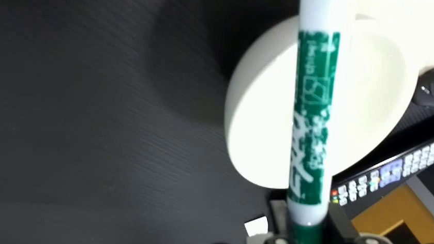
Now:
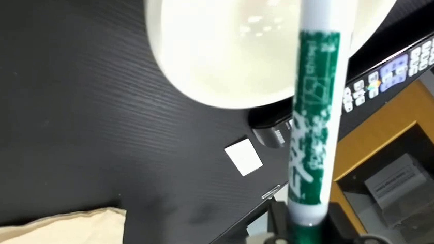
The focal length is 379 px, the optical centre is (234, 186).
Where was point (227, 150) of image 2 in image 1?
[246, 225]
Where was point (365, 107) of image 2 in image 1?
[366, 198]
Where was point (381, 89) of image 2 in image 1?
[380, 185]
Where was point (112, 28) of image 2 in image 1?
[183, 120]
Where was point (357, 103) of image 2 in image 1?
[360, 194]
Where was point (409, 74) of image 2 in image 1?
[403, 174]
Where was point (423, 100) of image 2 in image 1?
[411, 203]
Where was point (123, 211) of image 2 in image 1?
out of view
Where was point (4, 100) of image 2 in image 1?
[88, 166]
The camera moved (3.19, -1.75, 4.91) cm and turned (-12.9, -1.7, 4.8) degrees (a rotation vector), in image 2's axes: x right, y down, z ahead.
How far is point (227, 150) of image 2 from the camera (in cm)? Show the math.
Match in image 1: (246, 225)
Lens distortion: small
Without the rotation = (246, 225) rotated by (12.9, 1.7, -4.8) degrees = (257, 138)
Shift in x = 257 − 227 = 30 px
Pixels from centre = 257 − 234 = 23 px
Depth = (focal length × move right − pixels from centre × move ahead) / shift = (379 × 3.19 − 23 × 4.91) / 30 = (1209.01 − 112.93) / 30 = 1096.08 / 30 = 36.5 cm
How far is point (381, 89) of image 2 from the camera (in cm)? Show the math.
Match in image 1: (380, 185)
Lens distortion: small
Without the rotation = (380, 185) rotated by (12.9, 1.7, -4.8) degrees = (393, 84)
Shift in x = 393 − 381 = 12 px
Pixels from centre = 393 − 234 = 159 px
Depth = (focal length × move right − pixels from centre × move ahead) / shift = (379 × 3.19 − 159 × 4.91) / 12 = (1209.01 − 780.69) / 12 = 428.32 / 12 = 35.7 cm
